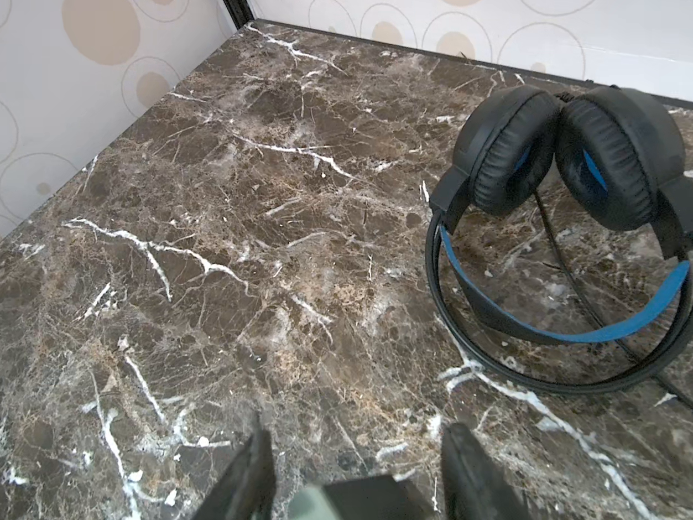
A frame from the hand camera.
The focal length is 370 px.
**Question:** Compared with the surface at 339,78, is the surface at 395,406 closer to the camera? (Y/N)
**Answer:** Y

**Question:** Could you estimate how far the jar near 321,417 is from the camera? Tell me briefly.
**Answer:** I can't spot any jar.

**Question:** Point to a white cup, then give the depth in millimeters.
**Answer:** No white cup in view, so I can't say.

